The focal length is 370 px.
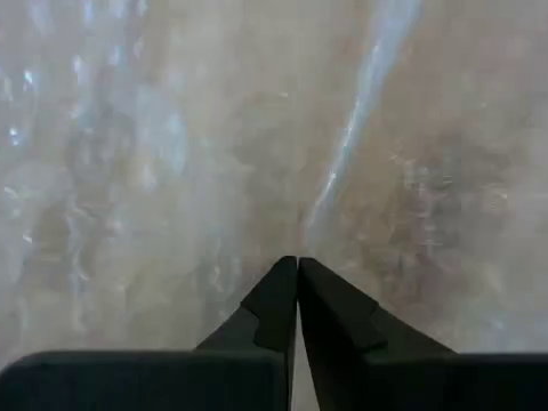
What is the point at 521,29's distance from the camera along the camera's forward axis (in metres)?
0.132

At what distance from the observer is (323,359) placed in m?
0.078

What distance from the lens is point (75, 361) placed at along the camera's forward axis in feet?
0.111

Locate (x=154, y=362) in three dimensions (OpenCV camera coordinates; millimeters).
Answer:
(-11, 15, 34)

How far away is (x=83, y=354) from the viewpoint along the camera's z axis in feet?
0.112

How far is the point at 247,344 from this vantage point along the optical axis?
0.059 meters

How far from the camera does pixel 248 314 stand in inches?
2.72

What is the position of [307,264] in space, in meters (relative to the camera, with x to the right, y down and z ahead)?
(0.009, 0.016, 0.098)

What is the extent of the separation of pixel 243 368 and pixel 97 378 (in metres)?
0.014

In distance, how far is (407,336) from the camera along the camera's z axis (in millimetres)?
62

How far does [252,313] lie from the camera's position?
2.74 inches

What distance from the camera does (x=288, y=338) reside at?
0.206 feet

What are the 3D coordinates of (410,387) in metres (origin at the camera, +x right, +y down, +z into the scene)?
(0.016, 0.021, 0.043)
